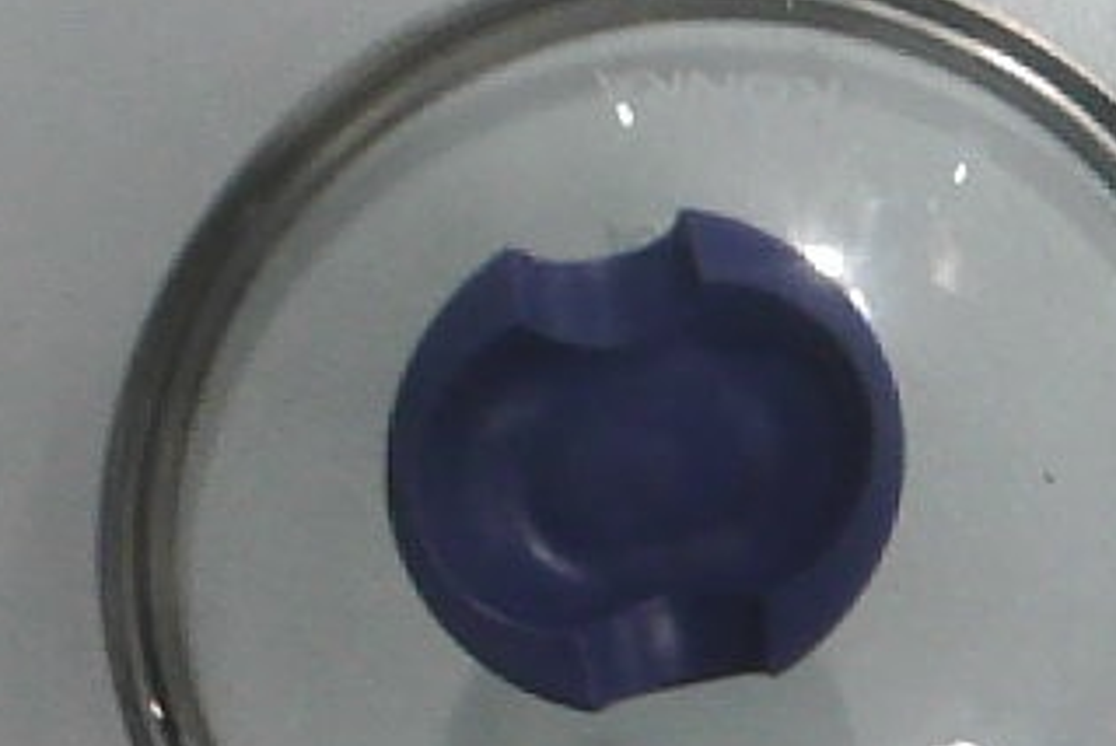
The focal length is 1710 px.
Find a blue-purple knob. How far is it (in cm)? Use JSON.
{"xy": [645, 443], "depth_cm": 20.9}
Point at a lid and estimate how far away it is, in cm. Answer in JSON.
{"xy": [460, 422], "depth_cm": 20.6}
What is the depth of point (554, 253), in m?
0.26
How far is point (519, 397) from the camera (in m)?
0.21
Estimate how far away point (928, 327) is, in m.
0.25
